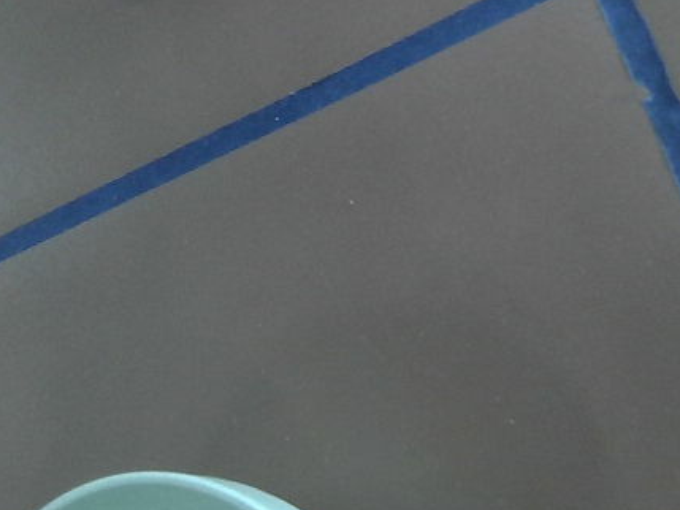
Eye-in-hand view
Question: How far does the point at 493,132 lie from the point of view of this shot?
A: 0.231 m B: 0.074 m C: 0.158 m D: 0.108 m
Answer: A

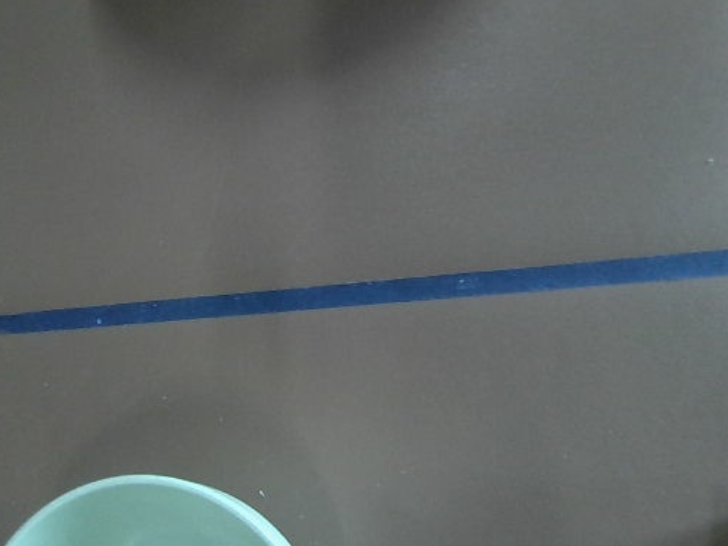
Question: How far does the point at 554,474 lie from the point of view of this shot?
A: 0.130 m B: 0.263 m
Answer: B

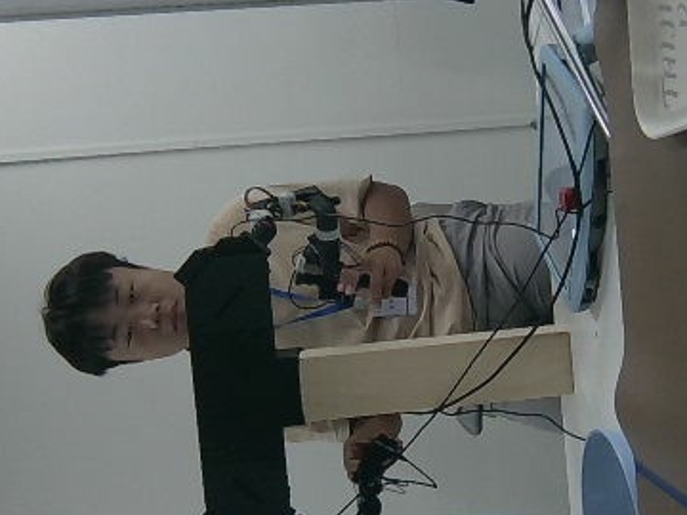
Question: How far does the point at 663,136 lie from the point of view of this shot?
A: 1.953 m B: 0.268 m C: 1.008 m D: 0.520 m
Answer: D

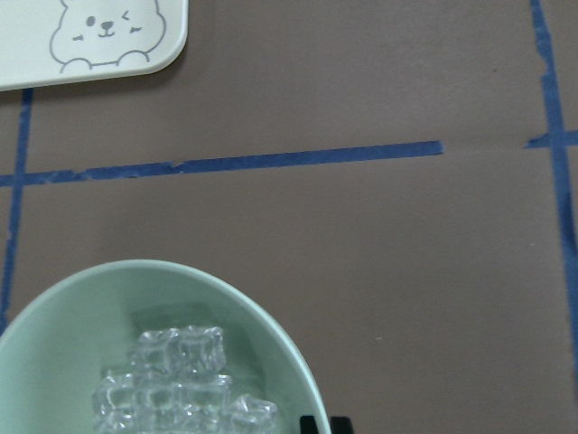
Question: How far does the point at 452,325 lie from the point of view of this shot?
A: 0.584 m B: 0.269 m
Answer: B

